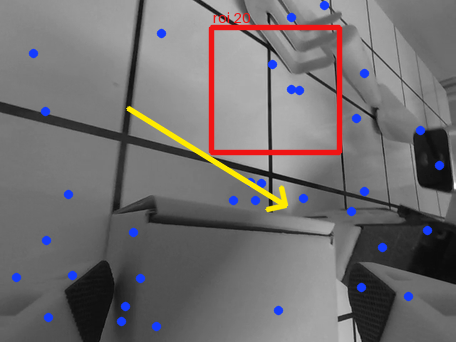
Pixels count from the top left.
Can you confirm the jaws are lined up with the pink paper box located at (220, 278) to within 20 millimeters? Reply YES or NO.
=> YES.
